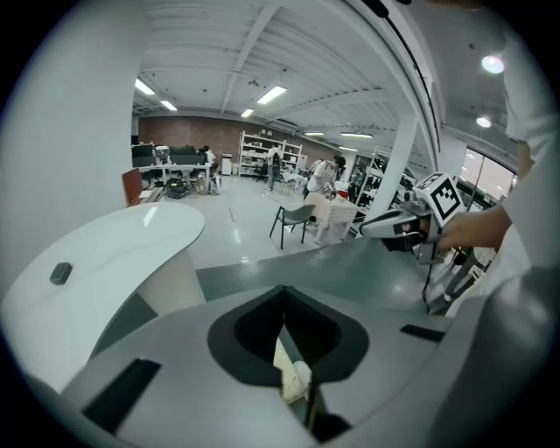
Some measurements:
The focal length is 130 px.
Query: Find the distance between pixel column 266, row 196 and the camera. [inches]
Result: It's roughly 148 inches from the lens.
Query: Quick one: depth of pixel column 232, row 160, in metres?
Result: It's roughly 5.01 metres from the lens.
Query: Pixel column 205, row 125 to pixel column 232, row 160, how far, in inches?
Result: I'd say 69 inches.
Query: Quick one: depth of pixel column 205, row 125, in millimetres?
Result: I'd estimate 3868 millimetres.
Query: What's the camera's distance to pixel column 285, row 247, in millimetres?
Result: It's about 2005 millimetres away.
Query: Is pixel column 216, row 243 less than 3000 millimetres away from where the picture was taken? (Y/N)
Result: Y
